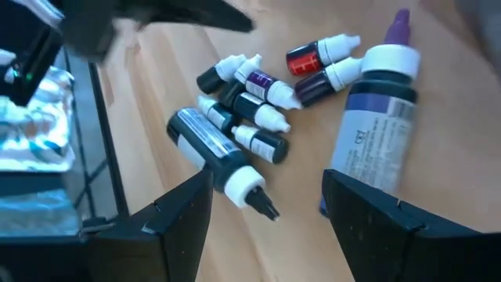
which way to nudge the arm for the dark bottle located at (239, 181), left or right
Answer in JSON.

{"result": "left"}

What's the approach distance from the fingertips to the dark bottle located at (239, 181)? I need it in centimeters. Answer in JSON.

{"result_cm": 5.8}

